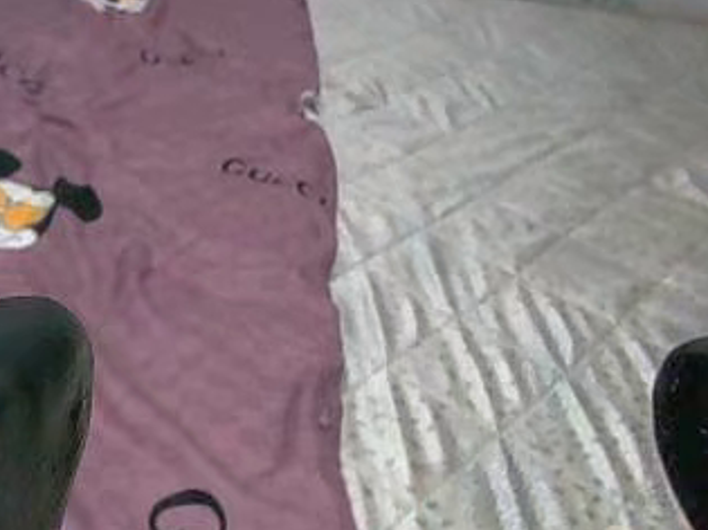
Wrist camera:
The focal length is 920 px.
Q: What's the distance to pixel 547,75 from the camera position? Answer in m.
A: Roughly 1.178 m.
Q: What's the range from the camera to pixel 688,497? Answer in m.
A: The camera is 0.097 m from pixel 688,497.
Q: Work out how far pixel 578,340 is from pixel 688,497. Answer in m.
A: Somewhere around 0.647 m.
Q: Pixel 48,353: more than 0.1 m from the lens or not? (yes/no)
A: No.
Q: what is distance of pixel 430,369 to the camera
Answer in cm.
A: 66.5 cm or so.
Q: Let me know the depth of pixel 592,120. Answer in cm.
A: 108.3 cm or so.
